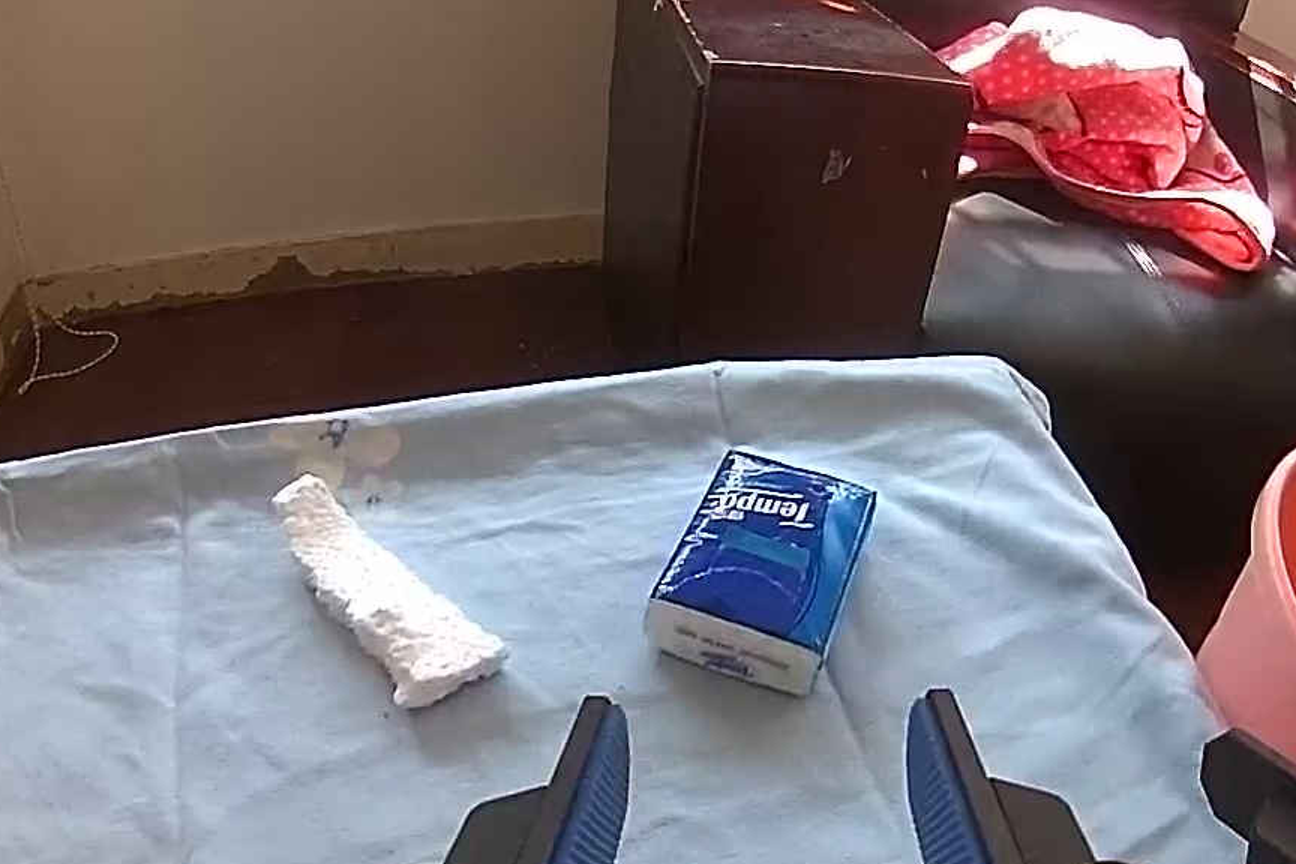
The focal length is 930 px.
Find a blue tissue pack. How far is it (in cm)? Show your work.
Pixel: (752, 591)
Edges: (679, 540), (844, 597)
Apparent size = √((844 - 679)² + (597 - 540)²) = 175 px
Physical size ≈ 5.2 cm
Depth = focal length × physical size / apparent size = 930 × 5.2 / 175 = 27.6 cm
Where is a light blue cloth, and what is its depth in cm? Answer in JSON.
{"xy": [69, 713], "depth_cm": 22.2}
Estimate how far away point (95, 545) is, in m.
0.268
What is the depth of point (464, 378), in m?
1.148
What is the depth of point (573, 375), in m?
1.179
